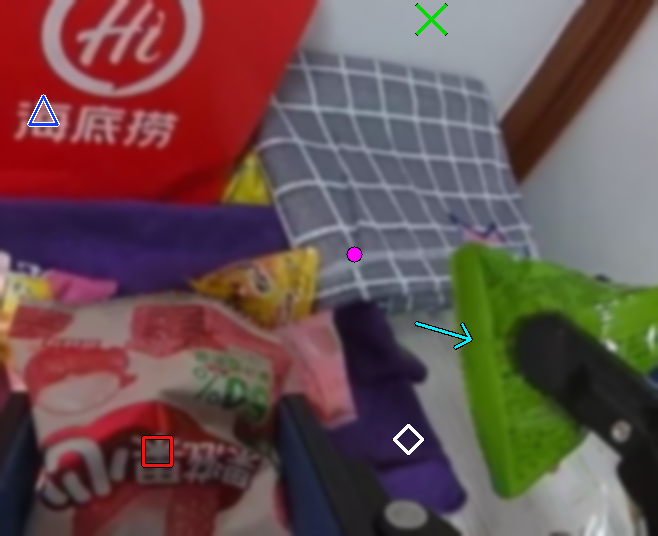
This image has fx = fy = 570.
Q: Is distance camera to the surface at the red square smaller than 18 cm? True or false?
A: True.
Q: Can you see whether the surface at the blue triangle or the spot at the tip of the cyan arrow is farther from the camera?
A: The surface at the blue triangle is the more distant one.
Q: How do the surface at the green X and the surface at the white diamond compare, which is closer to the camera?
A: I'd say the surface at the white diamond.
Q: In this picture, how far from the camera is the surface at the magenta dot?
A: Close to 40.0 cm.
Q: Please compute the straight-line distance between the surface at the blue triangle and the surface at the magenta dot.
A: Just about 22.6 cm.
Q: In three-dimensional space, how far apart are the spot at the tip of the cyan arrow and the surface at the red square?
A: Just about 9.6 cm.
